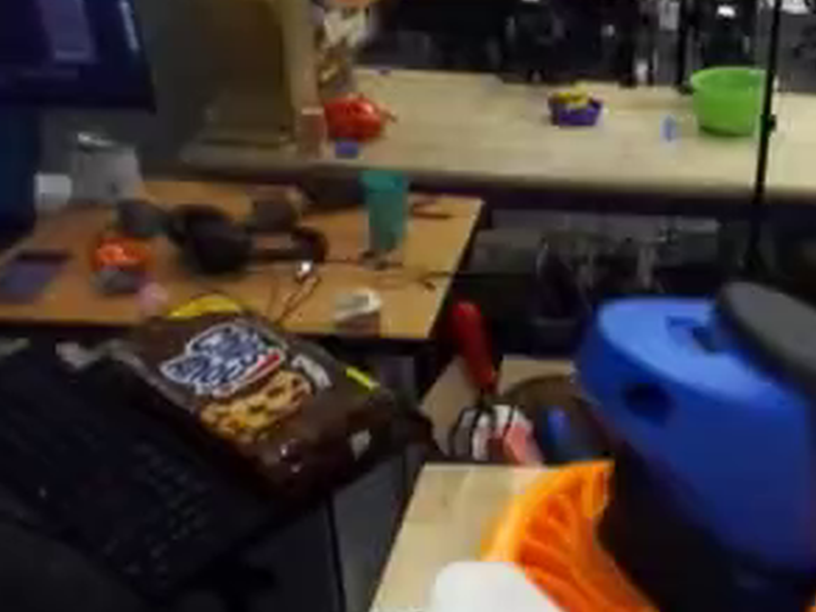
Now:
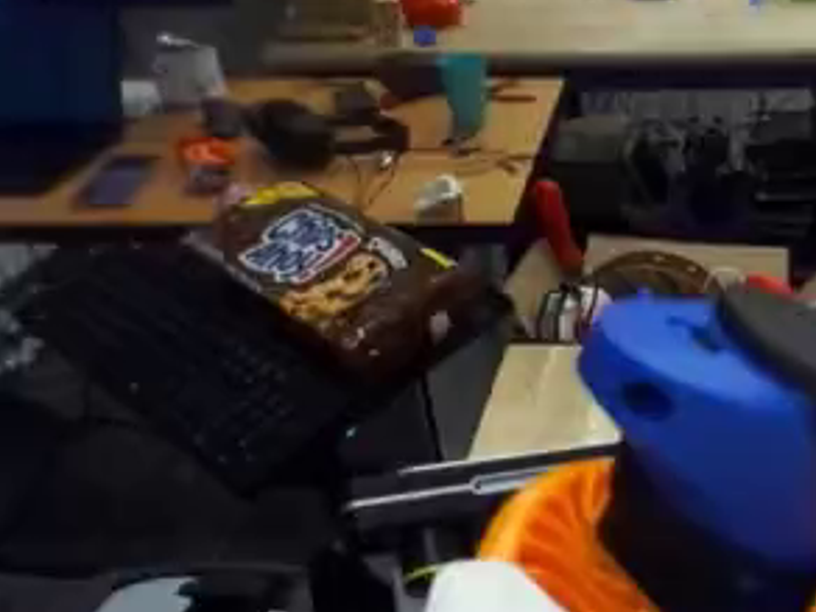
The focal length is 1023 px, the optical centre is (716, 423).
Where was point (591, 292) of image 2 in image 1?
[505, 410]
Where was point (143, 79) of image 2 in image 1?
[58, 175]
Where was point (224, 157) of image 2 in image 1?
[138, 259]
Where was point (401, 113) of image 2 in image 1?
[320, 223]
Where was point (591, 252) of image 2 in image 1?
[505, 372]
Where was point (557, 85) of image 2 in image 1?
[475, 205]
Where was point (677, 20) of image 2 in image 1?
[593, 149]
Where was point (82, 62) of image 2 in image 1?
out of view
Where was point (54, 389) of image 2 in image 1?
out of view
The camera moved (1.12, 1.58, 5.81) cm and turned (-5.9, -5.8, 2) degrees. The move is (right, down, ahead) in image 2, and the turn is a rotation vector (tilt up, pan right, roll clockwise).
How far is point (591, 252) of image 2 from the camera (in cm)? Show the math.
In image 1: (505, 372)
Lens distortion: small
Without the rotation = (505, 372) rotated by (5.9, 5.8, -2) degrees = (606, 273)
Shift in y = 273 - 252 = 21 px
Pixels from centre = 273 - 423 = -150 px
Depth = (focal length * move down - pixels from centre * move ahead) / shift = (1023 * 1.58 - (-150) * 5.81) / 21 = (1616.34 - (-871.5)) / 21 = 2487.84 / 21 = 118.5 cm
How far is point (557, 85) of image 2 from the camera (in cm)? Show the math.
In image 1: (475, 205)
Lens distortion: small
Without the rotation = (475, 205) rotated by (5.9, 5.8, -2) degrees = (568, 104)
Shift in y = 104 - 85 = 19 px
Pixels from centre = 104 - 423 = -319 px
Depth = (focal length * move down - pixels from centre * move ahead) / shift = (1023 * 1.58 - (-319) * 5.81) / 19 = (1616.34 - (-1853.39)) / 19 = 3469.73 / 19 = 182.6 cm
